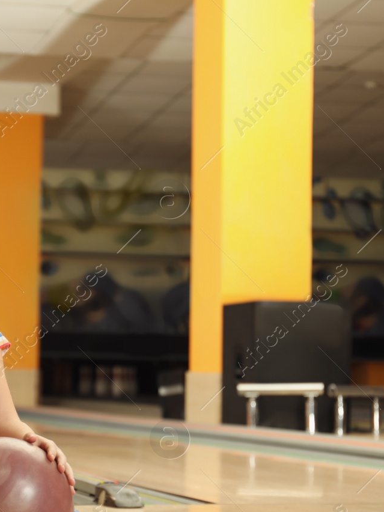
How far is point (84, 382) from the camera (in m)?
12.336
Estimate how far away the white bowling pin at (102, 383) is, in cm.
1228.5
